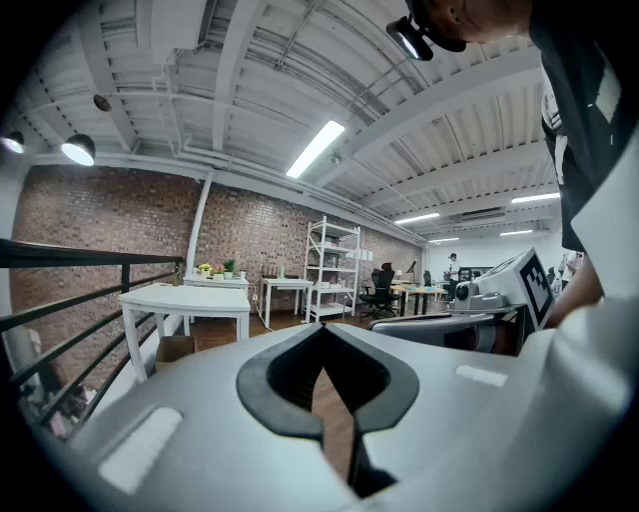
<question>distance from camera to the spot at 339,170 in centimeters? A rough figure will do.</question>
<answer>roughly 226 centimetres</answer>
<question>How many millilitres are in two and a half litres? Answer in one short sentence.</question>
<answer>There are 2,500 millilitres in two and a half litres.</answer>
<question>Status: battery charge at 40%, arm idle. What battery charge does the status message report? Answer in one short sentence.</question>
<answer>The battery charge is 40%.</answer>
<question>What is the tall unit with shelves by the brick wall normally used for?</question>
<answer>Storing things</answer>
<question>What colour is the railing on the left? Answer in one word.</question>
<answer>Black</answer>
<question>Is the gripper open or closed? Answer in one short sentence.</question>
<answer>The gripper's fingertips are together, but there is a gap between the jaws lower down.</answer>
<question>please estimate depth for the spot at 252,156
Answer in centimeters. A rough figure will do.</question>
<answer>roughly 236 centimetres</answer>
